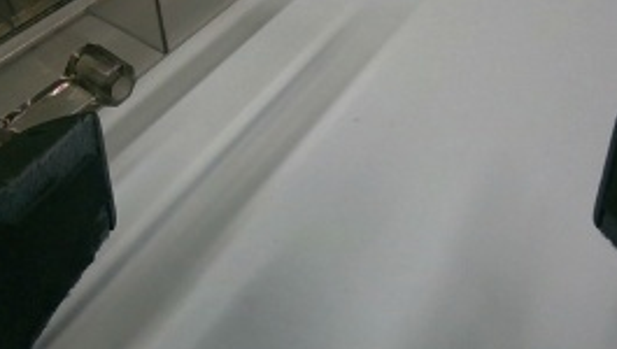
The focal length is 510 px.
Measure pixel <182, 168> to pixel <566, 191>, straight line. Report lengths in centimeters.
Estimated: 10.8 cm.
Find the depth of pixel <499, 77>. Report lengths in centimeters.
Roughly 16.8 cm.
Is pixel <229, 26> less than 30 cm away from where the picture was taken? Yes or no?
yes
